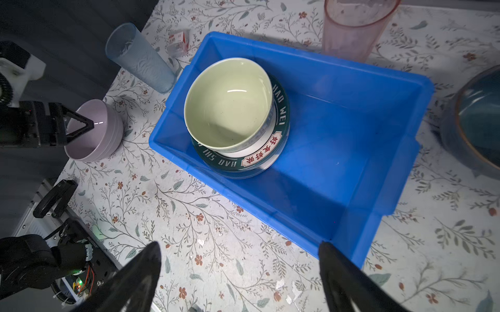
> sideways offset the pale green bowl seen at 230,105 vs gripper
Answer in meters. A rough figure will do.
Roughly 0.02 meters to the left for the pale green bowl seen at 230,105.
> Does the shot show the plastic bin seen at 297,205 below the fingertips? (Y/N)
N.
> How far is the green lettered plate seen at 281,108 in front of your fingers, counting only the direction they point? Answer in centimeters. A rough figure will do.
Around 25 centimeters to go.
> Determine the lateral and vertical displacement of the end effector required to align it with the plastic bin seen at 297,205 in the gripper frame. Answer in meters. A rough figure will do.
The in-plane displacement from the gripper axis to the plastic bin seen at 297,205 amounts to 0.10 meters to the right and 0.13 meters down.
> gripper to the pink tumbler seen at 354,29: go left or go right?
Going by the photo, right.
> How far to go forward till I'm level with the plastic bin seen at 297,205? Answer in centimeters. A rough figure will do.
About 17 centimeters along the axis.
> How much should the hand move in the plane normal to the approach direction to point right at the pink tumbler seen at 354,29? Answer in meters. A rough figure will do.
The sideways and vertical offset from the gripper's axis to the pink tumbler seen at 354,29 is 0.14 meters to the right and 0.12 meters up.
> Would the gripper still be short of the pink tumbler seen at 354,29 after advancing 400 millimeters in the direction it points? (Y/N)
N
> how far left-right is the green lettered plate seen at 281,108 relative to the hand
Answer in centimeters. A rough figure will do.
Best guess: 8 centimeters to the right.
